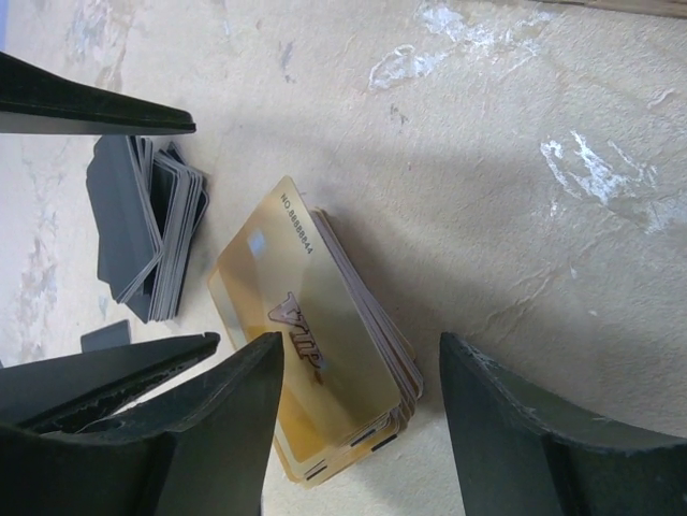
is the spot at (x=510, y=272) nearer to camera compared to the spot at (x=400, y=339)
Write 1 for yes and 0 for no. 1
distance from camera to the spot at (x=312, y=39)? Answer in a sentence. The spot at (x=312, y=39) has a depth from the camera of 7.8 in.
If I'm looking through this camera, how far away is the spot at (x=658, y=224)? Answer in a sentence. From where the picture was taken, the spot at (x=658, y=224) is about 4.5 in away.
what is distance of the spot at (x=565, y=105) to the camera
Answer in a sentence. The spot at (x=565, y=105) appears at a camera distance of 5.1 in.
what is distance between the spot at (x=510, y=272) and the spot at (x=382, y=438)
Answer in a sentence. The distance from the spot at (x=510, y=272) to the spot at (x=382, y=438) is 2.5 in.
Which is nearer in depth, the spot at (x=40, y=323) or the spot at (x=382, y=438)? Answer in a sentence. Comparing how far the spot at (x=40, y=323) and the spot at (x=382, y=438) are from the camera, the nearer is the spot at (x=382, y=438).
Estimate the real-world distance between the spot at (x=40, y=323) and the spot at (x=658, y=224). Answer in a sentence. The distance from the spot at (x=40, y=323) to the spot at (x=658, y=224) is 19.2 in.
